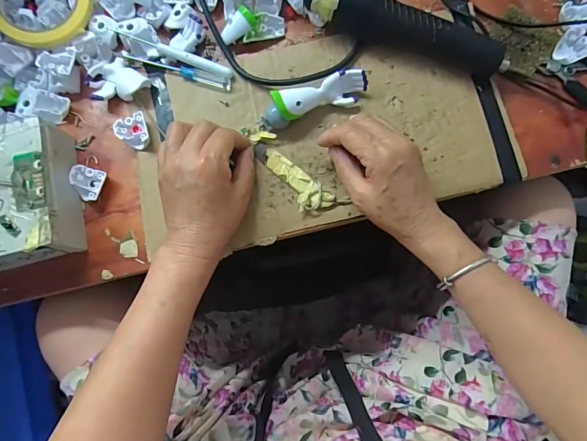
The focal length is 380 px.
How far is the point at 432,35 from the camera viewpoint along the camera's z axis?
0.353 m

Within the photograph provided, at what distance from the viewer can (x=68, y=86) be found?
1.354 ft

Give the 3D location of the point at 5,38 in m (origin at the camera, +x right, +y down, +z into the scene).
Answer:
(-0.300, -0.190, 0.416)

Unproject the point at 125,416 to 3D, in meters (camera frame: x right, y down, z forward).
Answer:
(-0.121, 0.142, 0.285)

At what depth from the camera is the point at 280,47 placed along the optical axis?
1.323ft

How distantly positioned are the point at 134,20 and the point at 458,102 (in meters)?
0.346

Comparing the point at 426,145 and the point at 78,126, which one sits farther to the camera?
the point at 78,126

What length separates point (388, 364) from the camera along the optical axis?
1.487ft

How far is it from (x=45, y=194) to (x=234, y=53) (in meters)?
0.226

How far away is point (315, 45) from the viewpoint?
0.396 meters

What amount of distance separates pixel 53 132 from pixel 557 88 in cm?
48.9

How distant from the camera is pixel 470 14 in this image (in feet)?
1.257

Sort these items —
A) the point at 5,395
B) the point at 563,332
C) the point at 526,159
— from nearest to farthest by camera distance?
the point at 563,332 < the point at 526,159 < the point at 5,395

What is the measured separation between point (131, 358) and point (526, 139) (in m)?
0.396

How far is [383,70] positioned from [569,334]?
0.932ft

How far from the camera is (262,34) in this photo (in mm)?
403

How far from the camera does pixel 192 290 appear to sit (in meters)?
0.324

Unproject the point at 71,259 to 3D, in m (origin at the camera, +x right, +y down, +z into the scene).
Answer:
(-0.219, 0.039, 0.391)

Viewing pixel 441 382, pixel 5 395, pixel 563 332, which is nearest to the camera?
pixel 563 332

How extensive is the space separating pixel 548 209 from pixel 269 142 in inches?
11.74

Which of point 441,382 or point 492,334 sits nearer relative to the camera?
point 492,334

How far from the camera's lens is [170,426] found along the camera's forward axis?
39.2cm

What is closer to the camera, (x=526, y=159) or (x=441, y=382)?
(x=526, y=159)
